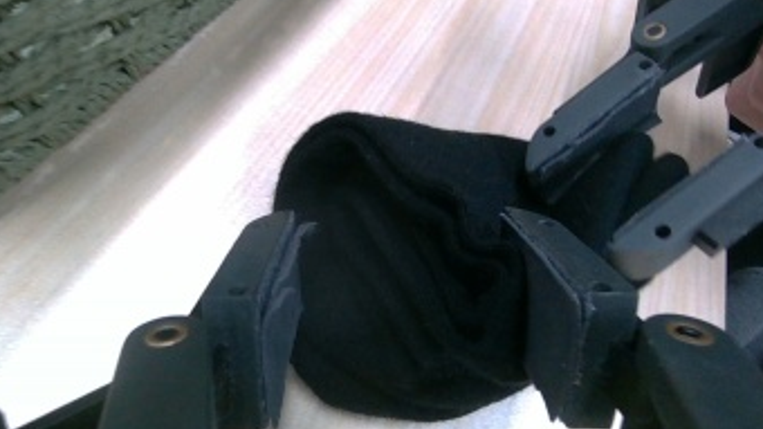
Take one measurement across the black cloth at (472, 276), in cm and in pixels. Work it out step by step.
True size ≈ 6.5 cm
Edges: (462, 413), (484, 136)
Size in pixels = √((484 − 462)² + (413 − 136)²) = 278 px
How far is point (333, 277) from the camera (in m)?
0.099
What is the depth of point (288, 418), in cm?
11.1
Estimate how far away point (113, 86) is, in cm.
13.0
